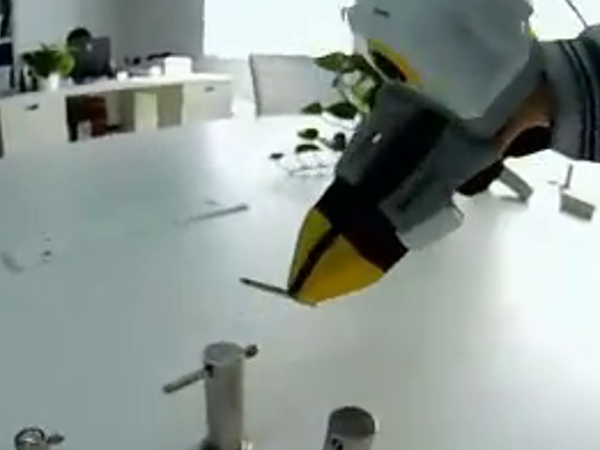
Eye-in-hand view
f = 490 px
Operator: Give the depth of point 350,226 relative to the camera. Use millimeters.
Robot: 255 mm
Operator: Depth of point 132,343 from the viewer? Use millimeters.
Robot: 321 mm
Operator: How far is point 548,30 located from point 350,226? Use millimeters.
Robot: 2577 mm
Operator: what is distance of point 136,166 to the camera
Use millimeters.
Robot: 792 mm
